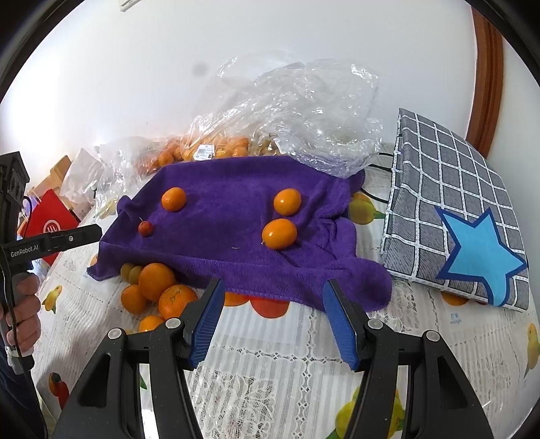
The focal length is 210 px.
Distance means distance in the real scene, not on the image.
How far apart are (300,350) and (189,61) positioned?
56.0 cm

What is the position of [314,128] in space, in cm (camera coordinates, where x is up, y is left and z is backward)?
(16.5, -6.5, -30.6)

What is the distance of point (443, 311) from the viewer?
143 mm

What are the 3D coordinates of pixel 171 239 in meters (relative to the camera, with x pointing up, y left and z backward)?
(-0.013, 0.138, -0.258)

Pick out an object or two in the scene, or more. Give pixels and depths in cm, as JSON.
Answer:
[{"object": "checked bag", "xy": [448, 188], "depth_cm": 21.8}]

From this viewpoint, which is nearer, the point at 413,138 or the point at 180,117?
the point at 413,138

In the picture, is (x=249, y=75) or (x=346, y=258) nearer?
(x=346, y=258)

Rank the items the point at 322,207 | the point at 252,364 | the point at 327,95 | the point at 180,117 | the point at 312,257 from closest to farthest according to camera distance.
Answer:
the point at 252,364 < the point at 312,257 < the point at 322,207 < the point at 327,95 < the point at 180,117

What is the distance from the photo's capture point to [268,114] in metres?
0.358

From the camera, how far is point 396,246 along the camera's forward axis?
0.182 metres

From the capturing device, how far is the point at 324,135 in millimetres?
300

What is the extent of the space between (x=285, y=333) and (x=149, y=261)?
6.49 inches

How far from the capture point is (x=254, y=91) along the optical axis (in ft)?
1.172

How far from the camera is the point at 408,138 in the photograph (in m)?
0.250

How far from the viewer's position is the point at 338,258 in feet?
0.598

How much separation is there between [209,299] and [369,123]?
29.1 cm

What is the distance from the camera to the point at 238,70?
34.6cm

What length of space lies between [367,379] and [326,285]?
0.063 meters
